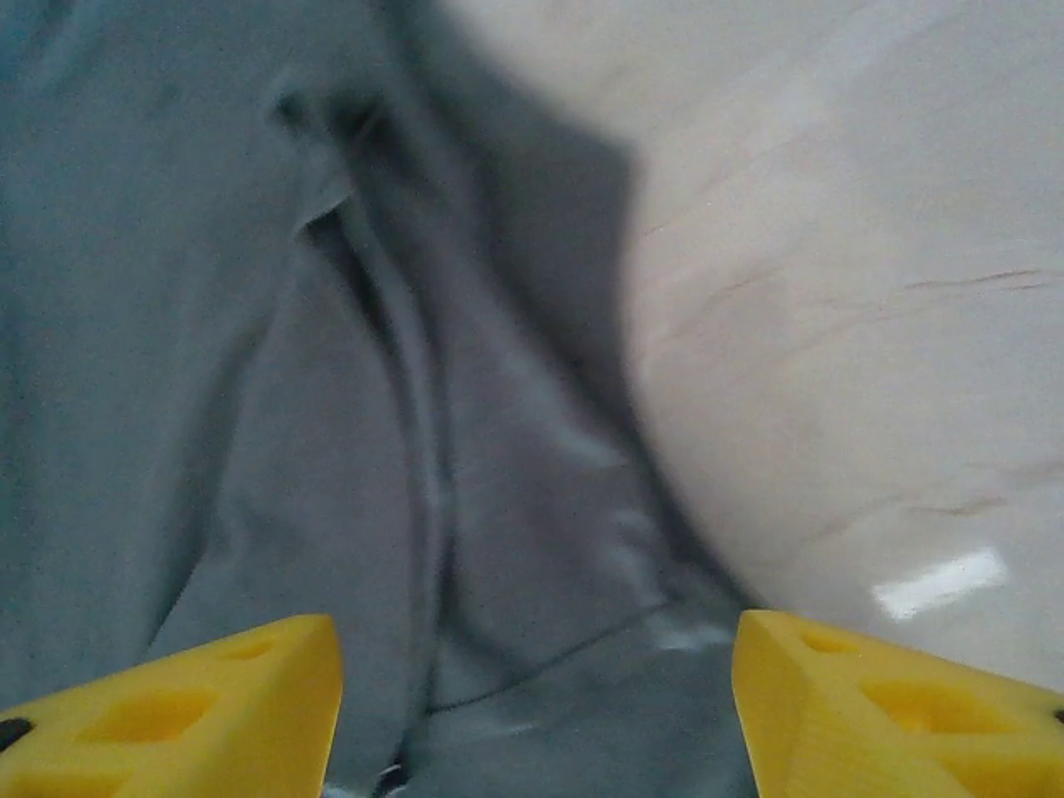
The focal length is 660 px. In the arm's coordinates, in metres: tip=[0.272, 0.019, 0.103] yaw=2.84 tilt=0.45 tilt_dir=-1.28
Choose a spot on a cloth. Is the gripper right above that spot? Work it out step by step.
Cloth: pixel (311, 353)
Going straight down, the gripper lands at: (621, 499)
Offset right in the image ≈ -0.097 m
Offset up in the image ≈ 0.041 m
Image right, in the arm's axes = (cos(yaw), sin(yaw)) = (cos(2.84), sin(2.84)) = (-0.955, 0.297)
Image up, in the arm's axes = (-sin(yaw), cos(yaw)) = (-0.297, -0.955)
Move = offset right × image right + offset up × image up = -0.097 × (-0.955, 0.297) + 0.041 × (-0.297, -0.955) = (0.080, -0.068) m
Target = tip + move = (0.272, 0.019) + (0.080, -0.068) = (0.352, -0.049) m
Length of the move = √(0.080² + (-0.068)²) = 0.105 m
Lined up (within 0.02 m)? 0.105 ≥ 0.02, so no
